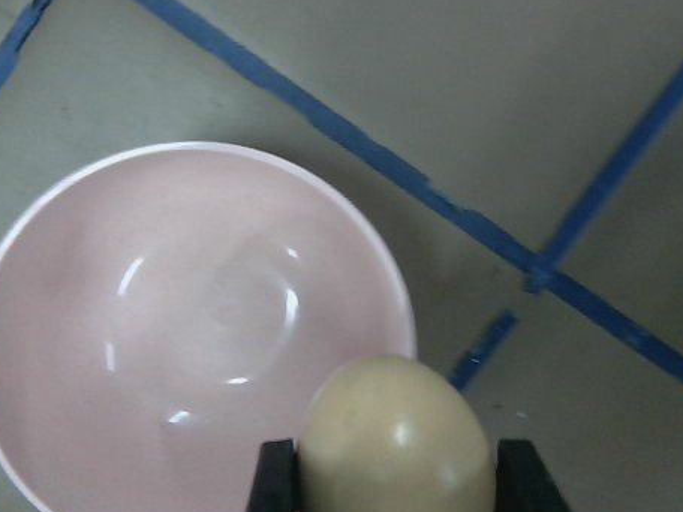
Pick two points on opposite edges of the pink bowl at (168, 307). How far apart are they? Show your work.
Real size ≈ 15.8 cm
Edges: (11, 475), (327, 184)
Apparent size = √((327 - 11)² + (475 - 184)²) = 430 px
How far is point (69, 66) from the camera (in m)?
0.302
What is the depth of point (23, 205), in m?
0.309
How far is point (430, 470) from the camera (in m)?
0.146
